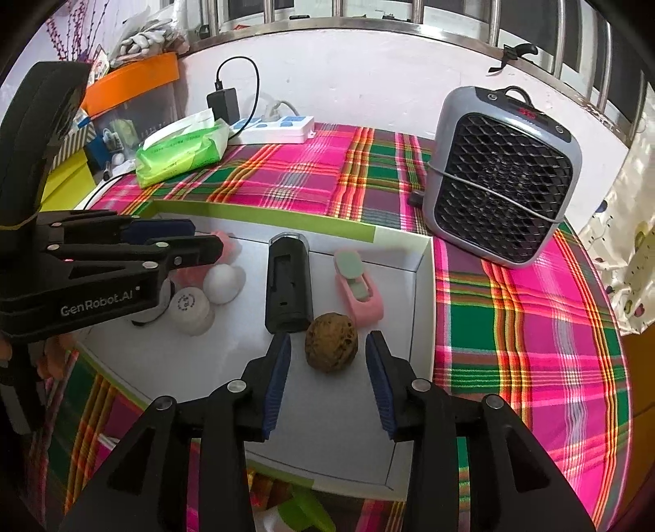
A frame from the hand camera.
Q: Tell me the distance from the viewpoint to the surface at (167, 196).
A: The surface at (167, 196) has a depth from the camera of 25.3 centimetres.
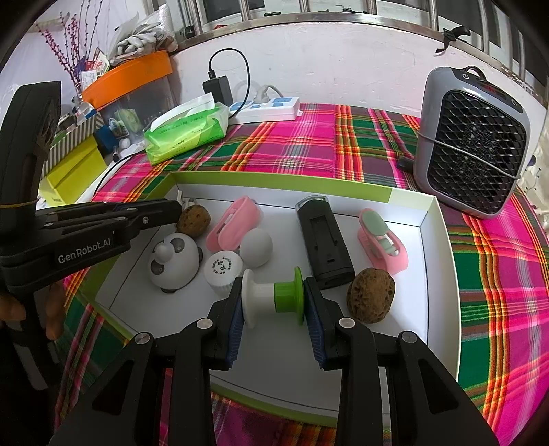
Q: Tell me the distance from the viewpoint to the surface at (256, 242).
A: The surface at (256, 242) has a depth from the camera of 13.5 centimetres.
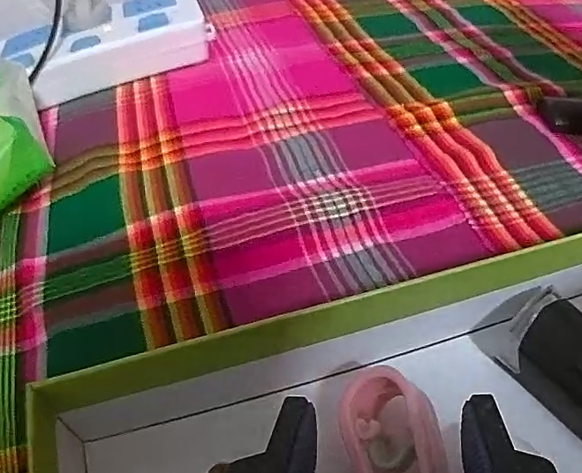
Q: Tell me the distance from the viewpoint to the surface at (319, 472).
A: The surface at (319, 472) has a depth from the camera of 13.9 centimetres.
